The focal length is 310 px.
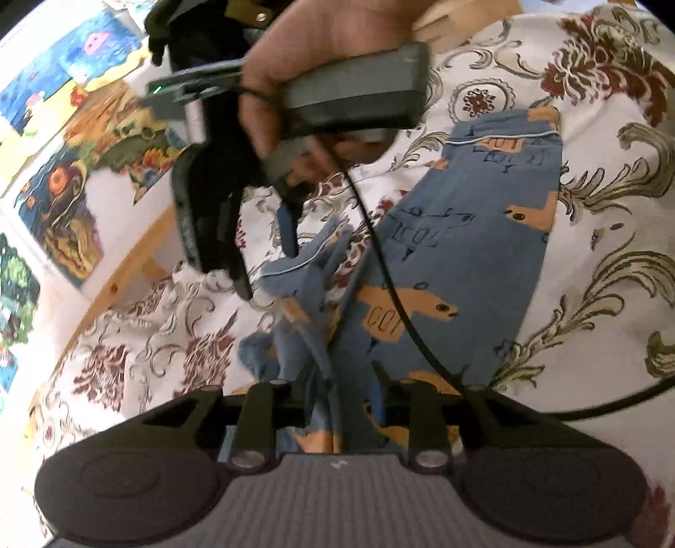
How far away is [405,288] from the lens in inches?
8.63

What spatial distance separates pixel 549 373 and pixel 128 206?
36.92 inches

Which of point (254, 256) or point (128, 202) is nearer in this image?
point (254, 256)

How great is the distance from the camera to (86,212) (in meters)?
0.628

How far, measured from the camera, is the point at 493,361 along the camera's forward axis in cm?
14.5

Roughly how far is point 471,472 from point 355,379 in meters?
0.148

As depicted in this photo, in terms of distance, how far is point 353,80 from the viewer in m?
0.119

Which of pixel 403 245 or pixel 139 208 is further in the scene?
pixel 139 208

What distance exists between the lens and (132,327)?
53.0 cm

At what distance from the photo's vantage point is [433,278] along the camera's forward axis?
20.7 centimetres

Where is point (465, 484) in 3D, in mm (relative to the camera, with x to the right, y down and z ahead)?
(24, 37, 49)

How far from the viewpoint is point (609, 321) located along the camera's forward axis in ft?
0.346

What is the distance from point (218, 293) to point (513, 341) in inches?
18.04

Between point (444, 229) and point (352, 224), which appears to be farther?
point (352, 224)

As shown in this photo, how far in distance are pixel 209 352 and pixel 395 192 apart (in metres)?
0.303

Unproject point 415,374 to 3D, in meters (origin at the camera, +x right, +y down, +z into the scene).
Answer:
(0.042, 0.046, 0.169)

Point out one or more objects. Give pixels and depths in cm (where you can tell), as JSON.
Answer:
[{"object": "cable", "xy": [392, 295]}, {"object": "pants", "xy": [456, 269], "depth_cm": 19.8}]

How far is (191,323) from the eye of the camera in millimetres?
469
